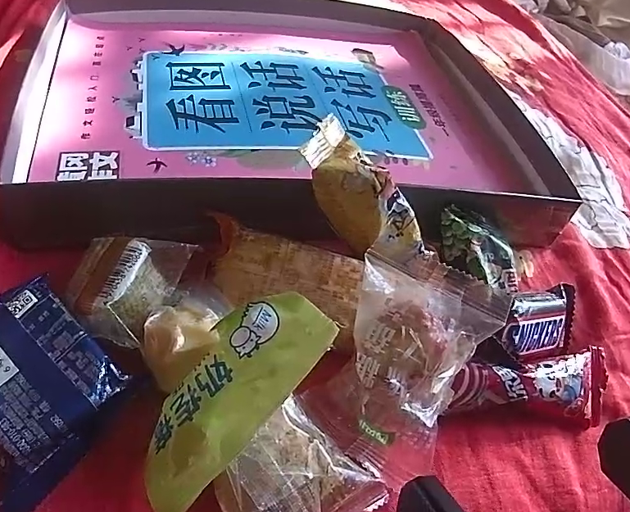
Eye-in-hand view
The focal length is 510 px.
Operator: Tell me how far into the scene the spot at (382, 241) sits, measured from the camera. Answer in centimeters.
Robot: 20.9cm
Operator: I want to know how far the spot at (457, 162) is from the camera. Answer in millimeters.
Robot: 306mm
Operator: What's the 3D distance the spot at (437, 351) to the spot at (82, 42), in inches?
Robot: 12.0in
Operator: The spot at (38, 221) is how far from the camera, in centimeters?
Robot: 18.8cm
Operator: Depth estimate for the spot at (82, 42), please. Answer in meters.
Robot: 0.307m
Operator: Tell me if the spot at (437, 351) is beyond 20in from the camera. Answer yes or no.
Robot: no
